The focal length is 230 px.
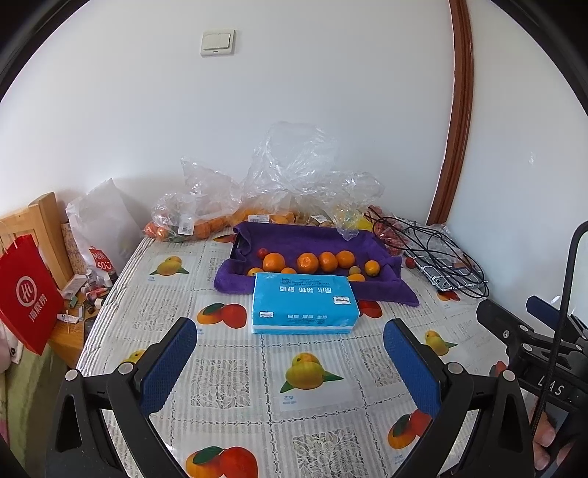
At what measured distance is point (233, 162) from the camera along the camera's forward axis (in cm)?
58.9

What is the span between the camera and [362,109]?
53.8 cm

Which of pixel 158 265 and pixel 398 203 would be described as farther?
pixel 398 203

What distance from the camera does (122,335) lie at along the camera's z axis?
0.900 feet

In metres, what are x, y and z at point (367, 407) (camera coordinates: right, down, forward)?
(0.101, 0.199, 0.234)

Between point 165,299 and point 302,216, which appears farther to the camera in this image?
point 302,216

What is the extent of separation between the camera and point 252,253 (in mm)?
495

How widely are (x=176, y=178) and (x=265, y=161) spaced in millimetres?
339

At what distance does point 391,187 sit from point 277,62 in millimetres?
536

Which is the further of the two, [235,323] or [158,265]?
[158,265]

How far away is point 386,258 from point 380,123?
42.7cm

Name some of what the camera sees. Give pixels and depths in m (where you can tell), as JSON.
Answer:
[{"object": "worktop", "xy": [235, 371], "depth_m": 0.270}, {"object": "blue tissue pack", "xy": [303, 303], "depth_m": 0.313}, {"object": "light switch", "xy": [218, 42]}, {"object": "red paper bag", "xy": [28, 294]}]

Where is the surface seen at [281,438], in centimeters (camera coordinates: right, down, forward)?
(-1.0, 21.2, 19.9)

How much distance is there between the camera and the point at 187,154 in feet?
1.809

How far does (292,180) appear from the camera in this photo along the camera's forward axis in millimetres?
380

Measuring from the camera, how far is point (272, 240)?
0.548 metres

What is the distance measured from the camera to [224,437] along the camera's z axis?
19.0 cm

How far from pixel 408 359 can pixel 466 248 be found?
0.775m
